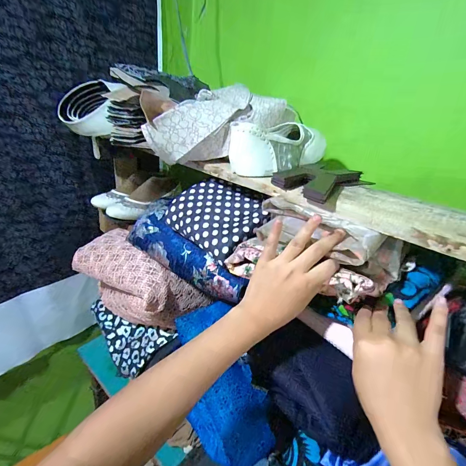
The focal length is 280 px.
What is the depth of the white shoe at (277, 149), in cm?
51.6
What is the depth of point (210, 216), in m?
0.471
